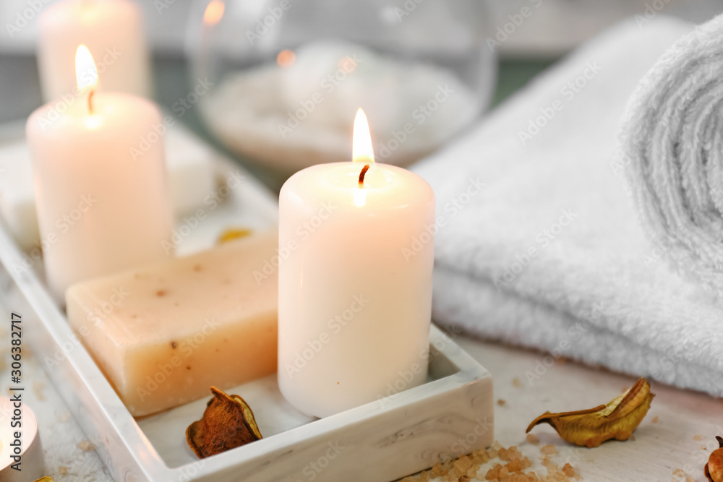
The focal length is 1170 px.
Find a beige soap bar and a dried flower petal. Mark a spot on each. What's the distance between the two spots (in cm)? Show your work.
Beige soap bar: at (181, 324), depth ~ 39.3 cm
Dried flower petal: at (602, 418), depth ~ 38.5 cm
Offset in the image plane ~ 14.3 cm
Depth offset = 39.3 - 38.5 = 0.8 cm
Total distance = sqrt(offset in the image plane**2 + depth offset**2) = sqrt(14.3**2 + 0.8**2) = 14.3 cm
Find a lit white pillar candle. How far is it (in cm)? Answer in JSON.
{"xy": [353, 282], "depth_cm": 35.9}
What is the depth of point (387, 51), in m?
0.56
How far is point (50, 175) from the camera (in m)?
0.42
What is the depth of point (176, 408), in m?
0.40
